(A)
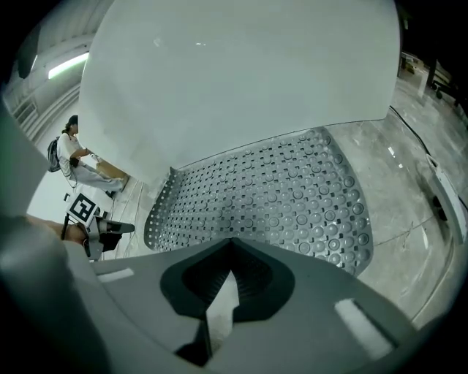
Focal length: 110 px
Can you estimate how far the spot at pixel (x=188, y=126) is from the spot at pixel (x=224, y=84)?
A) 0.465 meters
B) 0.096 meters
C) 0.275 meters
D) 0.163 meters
D)
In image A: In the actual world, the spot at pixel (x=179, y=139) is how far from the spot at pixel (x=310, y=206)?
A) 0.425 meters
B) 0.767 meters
A)
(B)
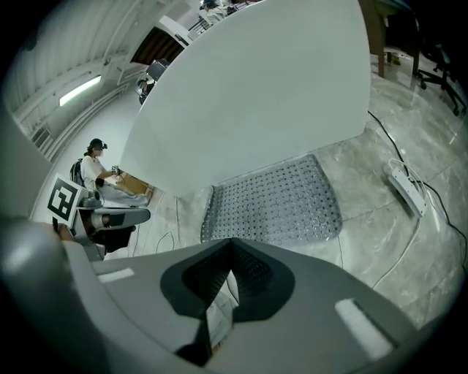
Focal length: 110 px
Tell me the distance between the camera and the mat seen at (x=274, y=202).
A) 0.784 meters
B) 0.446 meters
B)
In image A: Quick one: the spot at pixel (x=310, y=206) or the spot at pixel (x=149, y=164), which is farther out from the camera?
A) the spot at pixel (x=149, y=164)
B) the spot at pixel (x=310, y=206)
A)
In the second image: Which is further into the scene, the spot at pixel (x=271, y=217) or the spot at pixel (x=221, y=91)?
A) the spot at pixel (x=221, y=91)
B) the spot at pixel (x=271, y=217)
B)
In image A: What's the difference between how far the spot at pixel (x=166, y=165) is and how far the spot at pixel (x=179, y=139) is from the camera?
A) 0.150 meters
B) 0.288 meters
A)
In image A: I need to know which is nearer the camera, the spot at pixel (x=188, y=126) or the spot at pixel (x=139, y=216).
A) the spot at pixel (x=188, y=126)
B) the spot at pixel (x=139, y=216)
A)
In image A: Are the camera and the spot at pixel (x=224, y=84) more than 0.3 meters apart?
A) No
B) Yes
A)
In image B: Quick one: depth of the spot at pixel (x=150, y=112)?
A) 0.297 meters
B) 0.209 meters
A)
